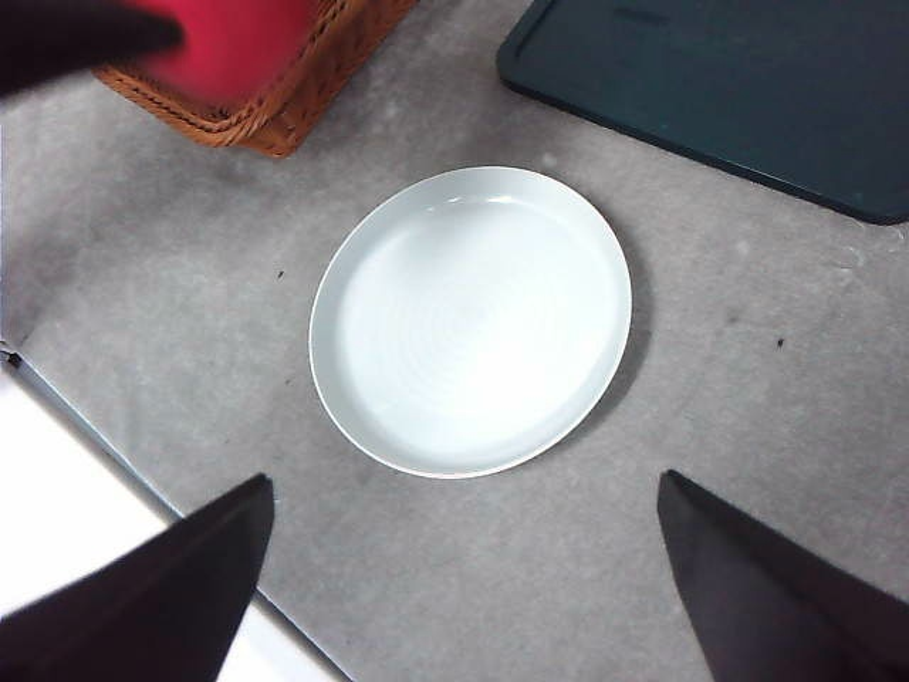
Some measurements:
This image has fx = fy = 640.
Query: depth of the plate
[A] 72cm [B] 9cm [C] 37cm [D] 19cm
Result: C
Query: Could you tell me the width of the plate?
[A] 115cm [B] 63cm [C] 34cm [D] 19cm
Result: D
Query: The plate @ (469, 321) to the tray @ (740, 87), how far?
[A] 10cm [B] 5cm [C] 41cm [D] 21cm
Result: D
